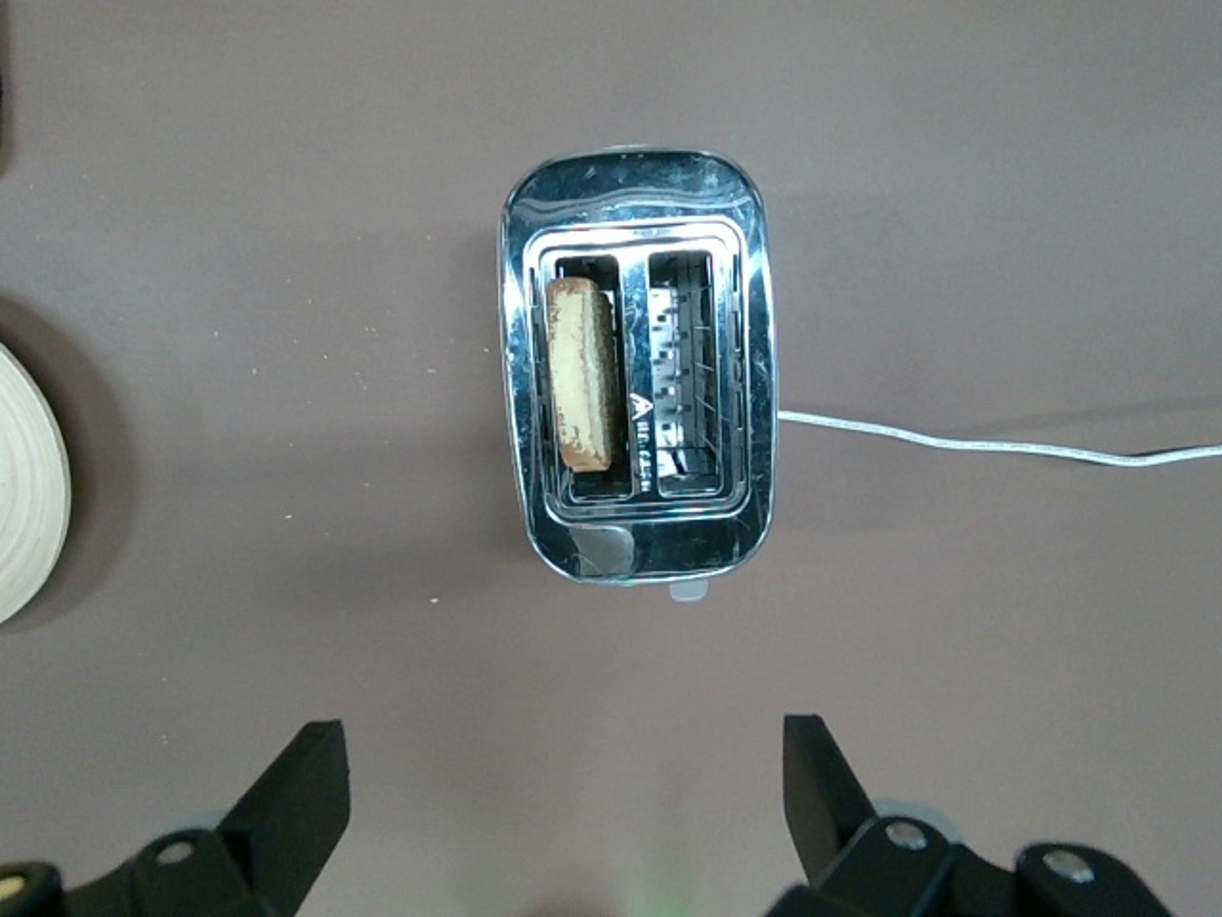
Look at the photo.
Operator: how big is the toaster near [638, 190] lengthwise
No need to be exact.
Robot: 25cm
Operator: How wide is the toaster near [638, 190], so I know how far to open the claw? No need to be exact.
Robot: 15cm
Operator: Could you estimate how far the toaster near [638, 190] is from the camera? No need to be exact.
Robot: 40cm
